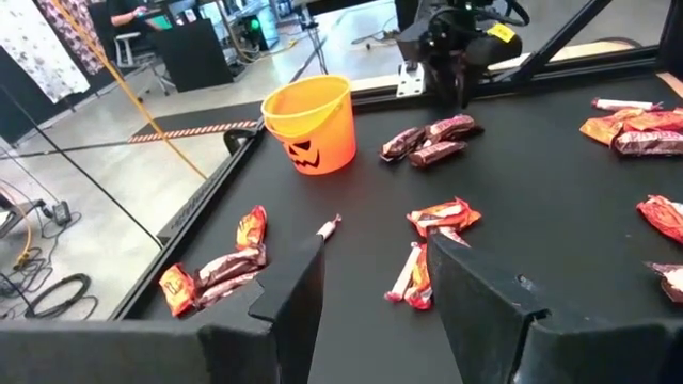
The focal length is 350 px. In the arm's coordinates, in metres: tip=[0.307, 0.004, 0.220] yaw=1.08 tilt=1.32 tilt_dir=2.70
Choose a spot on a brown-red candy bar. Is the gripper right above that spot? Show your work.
Brown-red candy bar: at (423, 158)
Going straight down, the gripper lands: below the image
Offset right in the image ≈ 0.065 m
Offset up in the image ≈ 0.361 m
Image right, in the arm's axes = (cos(yaw), sin(yaw)) = (cos(1.08), sin(1.08)) = (0.471, 0.882)
Image up, in the arm's axes = (-sin(yaw), cos(yaw)) = (-0.882, 0.471)
Move = offset right × image right + offset up × image up = 0.065 × (0.471, 0.882) + 0.361 × (-0.882, 0.471) = (-0.288, 0.227) m
New position = tip + move = (0.307, 0.004) + (-0.288, 0.227) = (0.019, 0.231) m
Length of the move = √((-0.288)² + 0.227²) = 0.367 m
Lined up (within 0.02 m)? 0.367 ≥ 0.02, so no
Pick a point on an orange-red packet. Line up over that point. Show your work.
Orange-red packet: at (252, 223)
Going straight down, the gripper lands: below the image
Offset right in the image ≈ -0.184 m
Offset up in the image ≈ 0.291 m
Image right, in the arm's axes = (cos(yaw), sin(yaw)) = (cos(1.08), sin(1.08)) = (0.471, 0.882)
Image up, in the arm's axes = (-sin(yaw), cos(yaw)) = (-0.882, 0.471)
Move = offset right × image right + offset up × image up = -0.184 × (0.471, 0.882) + 0.291 × (-0.882, 0.471) = (-0.343, -0.025) m
New position = tip + move = (0.307, 0.004) + (-0.343, -0.025) = (-0.036, -0.021) m
Length of the move = √((-0.343)² + (-0.025)²) = 0.344 m
Lined up already (within 0.02 m)? 0.344 ≥ 0.02, so no
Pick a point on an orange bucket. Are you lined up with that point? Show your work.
Orange bucket: at (321, 150)
Going straight down, the gripper lands: below the image
Offset right in the image ≈ -0.082 m
Offset up in the image ≈ 0.399 m
Image right, in the arm's axes = (cos(yaw), sin(yaw)) = (cos(1.08), sin(1.08)) = (0.471, 0.882)
Image up, in the arm's axes = (-sin(yaw), cos(yaw)) = (-0.882, 0.471)
Move = offset right × image right + offset up × image up = -0.082 × (0.471, 0.882) + 0.399 × (-0.882, 0.471) = (-0.391, 0.116) m
New position = tip + move = (0.307, 0.004) + (-0.391, 0.116) = (-0.084, 0.120) m
Length of the move = √((-0.391)² + 0.116²) = 0.408 m
Lined up (within 0.02 m)? 0.408 ≥ 0.02, so no
